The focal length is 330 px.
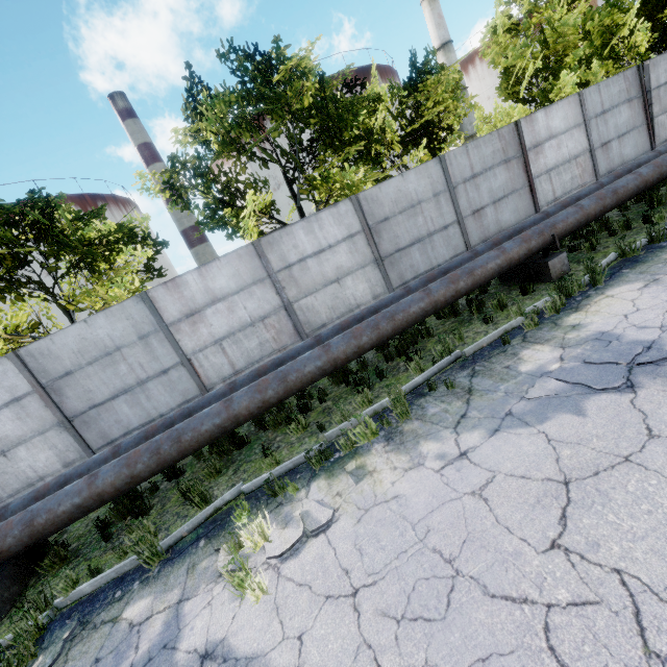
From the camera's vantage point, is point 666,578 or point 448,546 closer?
point 666,578

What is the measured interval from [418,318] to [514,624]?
4.91 metres

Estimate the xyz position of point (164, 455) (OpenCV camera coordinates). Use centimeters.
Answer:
(-282, 204, 556)

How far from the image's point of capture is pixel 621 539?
8.73 feet

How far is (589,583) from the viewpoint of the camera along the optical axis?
8.21 ft

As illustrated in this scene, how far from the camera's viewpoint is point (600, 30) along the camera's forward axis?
14.1 metres

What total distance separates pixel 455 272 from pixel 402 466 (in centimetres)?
434

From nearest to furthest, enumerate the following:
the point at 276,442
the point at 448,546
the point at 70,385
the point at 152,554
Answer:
the point at 448,546 → the point at 152,554 → the point at 276,442 → the point at 70,385

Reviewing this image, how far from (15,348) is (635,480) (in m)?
15.8

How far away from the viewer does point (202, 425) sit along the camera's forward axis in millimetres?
5719

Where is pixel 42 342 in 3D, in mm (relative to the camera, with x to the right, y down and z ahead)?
(-6425, 195, 7355)

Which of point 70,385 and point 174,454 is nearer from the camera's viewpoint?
point 174,454

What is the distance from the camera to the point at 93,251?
10.1 meters

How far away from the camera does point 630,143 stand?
38.7 feet

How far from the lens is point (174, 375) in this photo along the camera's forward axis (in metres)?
8.28

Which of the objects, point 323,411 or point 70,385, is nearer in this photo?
point 323,411

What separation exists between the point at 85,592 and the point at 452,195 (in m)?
11.6

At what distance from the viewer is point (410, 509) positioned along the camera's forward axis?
378 centimetres

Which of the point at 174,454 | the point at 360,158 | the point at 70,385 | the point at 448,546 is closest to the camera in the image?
the point at 448,546

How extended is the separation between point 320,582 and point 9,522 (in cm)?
519

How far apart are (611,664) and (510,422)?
246cm

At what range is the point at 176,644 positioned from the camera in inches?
139

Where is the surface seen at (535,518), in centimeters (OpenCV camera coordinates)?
(187, 172, 310)
